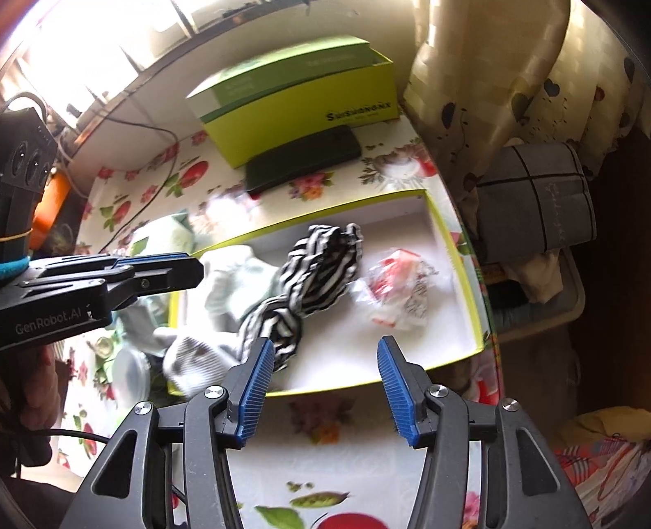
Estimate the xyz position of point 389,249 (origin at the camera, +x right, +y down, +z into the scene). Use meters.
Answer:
(0.060, -0.015, 0.233)

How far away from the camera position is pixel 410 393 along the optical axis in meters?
0.074

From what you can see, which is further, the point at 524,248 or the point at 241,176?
the point at 524,248

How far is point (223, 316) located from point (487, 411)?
0.729ft

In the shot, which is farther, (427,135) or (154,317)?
(427,135)

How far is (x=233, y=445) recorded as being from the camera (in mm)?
60

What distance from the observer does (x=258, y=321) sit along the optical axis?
0.197m

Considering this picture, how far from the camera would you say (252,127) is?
309 mm

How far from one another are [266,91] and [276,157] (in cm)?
10.0

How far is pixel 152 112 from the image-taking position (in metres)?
0.381

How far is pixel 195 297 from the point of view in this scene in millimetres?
238

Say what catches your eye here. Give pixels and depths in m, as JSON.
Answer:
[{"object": "white sock", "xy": [201, 359], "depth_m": 0.178}, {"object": "green box", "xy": [299, 93], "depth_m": 0.275}, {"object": "black phone", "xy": [303, 162], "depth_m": 0.312}, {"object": "floral tablecloth", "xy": [324, 449], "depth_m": 0.173}, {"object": "shallow green tray", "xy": [439, 292], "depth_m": 0.202}, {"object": "crinkled wrapper", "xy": [398, 285], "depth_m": 0.183}]

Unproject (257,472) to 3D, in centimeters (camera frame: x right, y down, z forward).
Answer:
(-6.5, 19.6, 17.2)

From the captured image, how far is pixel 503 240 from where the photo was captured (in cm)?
40.0

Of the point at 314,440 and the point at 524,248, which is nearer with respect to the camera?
the point at 314,440

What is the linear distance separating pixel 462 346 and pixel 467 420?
5.39 inches

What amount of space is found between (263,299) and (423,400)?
0.170 metres

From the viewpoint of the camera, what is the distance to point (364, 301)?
18.9cm
